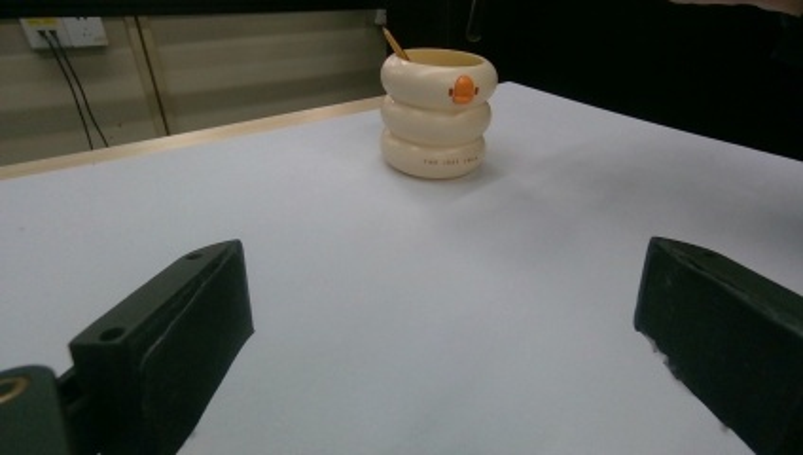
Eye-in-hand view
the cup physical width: 9.6 centimetres
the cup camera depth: 32.8 centimetres
